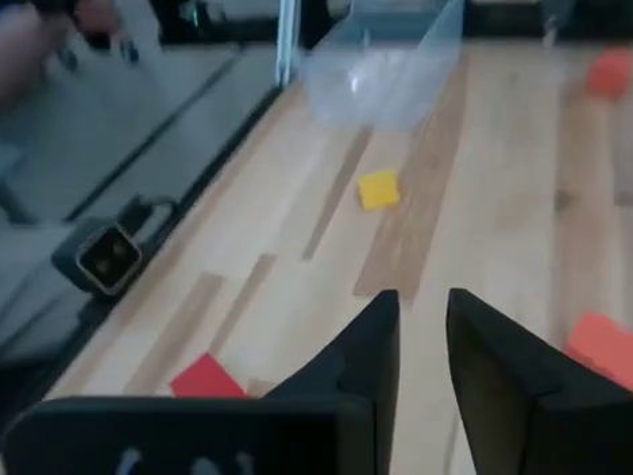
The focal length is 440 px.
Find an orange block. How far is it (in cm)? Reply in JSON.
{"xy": [609, 76], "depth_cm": 42.3}
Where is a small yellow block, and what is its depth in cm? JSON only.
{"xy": [378, 184], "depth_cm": 37.8}
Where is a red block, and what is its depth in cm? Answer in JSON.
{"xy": [204, 381], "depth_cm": 27.1}
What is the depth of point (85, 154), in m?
2.172
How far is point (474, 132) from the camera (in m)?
0.427
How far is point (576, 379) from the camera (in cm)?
6.2
